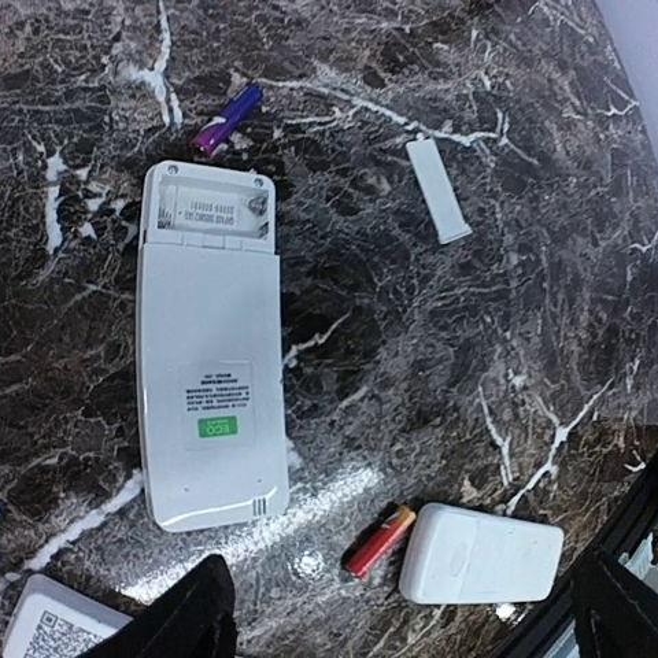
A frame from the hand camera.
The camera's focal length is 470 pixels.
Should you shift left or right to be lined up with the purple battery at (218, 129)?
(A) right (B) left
(B) left
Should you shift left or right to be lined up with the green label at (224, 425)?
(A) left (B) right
(A) left
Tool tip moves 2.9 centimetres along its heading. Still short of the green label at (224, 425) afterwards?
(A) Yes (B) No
(A) Yes
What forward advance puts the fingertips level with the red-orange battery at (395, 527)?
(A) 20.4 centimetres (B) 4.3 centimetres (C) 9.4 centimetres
(C) 9.4 centimetres
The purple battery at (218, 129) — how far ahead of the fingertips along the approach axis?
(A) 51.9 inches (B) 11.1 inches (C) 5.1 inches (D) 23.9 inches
(C) 5.1 inches
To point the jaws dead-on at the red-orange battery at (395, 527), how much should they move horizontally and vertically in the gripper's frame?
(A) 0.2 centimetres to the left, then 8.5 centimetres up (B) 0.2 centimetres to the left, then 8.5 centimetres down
(B) 0.2 centimetres to the left, then 8.5 centimetres down
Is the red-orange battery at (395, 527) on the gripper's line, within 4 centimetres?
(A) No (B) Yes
(A) No
